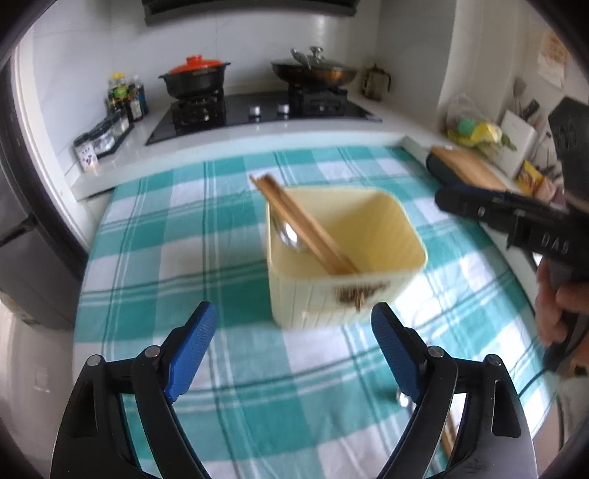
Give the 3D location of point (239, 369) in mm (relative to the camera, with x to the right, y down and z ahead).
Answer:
(-64, 151, 241)

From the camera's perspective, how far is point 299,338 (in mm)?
272

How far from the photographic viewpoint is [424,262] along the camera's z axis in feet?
0.662

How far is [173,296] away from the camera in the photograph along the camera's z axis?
29.6 centimetres

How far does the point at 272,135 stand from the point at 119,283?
1.539 ft

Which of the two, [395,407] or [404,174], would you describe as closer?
[395,407]

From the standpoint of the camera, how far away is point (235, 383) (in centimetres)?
22.8

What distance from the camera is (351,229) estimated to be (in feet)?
1.013

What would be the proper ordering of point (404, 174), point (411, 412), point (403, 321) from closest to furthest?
point (411, 412) < point (403, 321) < point (404, 174)

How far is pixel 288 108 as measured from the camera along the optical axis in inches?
23.74

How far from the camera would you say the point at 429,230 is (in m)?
0.405

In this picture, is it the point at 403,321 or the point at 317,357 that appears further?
the point at 403,321

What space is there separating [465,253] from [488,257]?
80 mm

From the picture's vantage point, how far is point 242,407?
210 millimetres

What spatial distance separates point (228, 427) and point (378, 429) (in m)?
0.177

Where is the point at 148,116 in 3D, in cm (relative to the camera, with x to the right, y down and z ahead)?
(-61.2, -54.1, 70.8)

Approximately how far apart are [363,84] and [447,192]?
3.797 ft

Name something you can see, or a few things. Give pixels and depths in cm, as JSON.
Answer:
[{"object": "wok", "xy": [315, 72], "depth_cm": 55.6}, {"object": "cream square utensil holder", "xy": [346, 258], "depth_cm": 26.5}, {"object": "teal checked cloth", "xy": [154, 236], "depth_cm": 36.8}, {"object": "red-lidded pot", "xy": [194, 76], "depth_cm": 50.5}, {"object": "metal spoon", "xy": [288, 234], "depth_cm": 26.2}, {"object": "wooden cutting board", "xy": [468, 170], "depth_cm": 45.5}]
